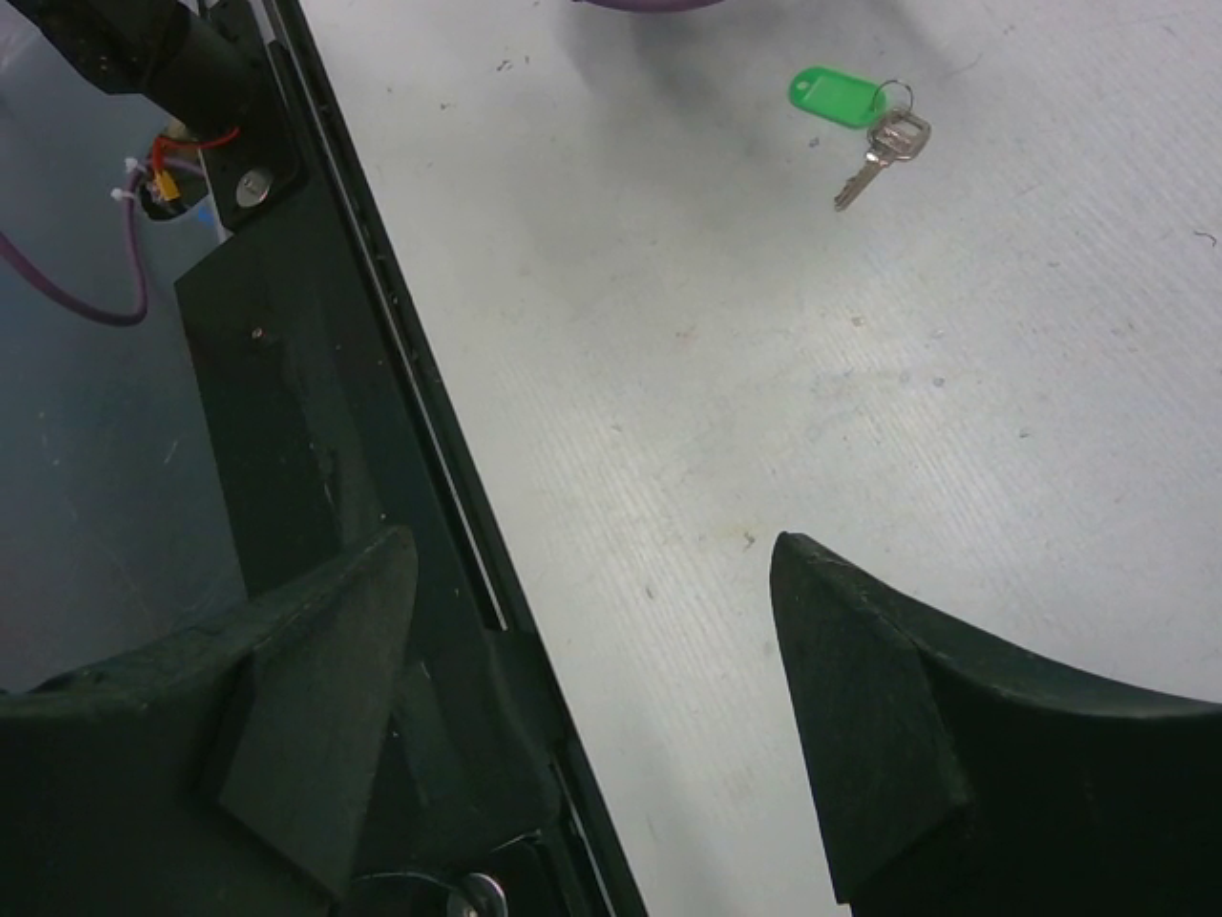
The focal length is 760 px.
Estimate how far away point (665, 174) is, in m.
0.381
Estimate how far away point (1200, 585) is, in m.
0.259
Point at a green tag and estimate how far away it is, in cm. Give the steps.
Pixel: (846, 100)
Opposite edges: (830, 121), (845, 75)
Span in pixels = √((845 − 830)² + (121 − 75)²) = 48 px
Actual span ≈ 2.4 cm
Distance from the camera = focal length × actual span / span in pixels = 760 × 2.4 / 48 = 38.0 cm
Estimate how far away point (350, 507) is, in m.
0.409
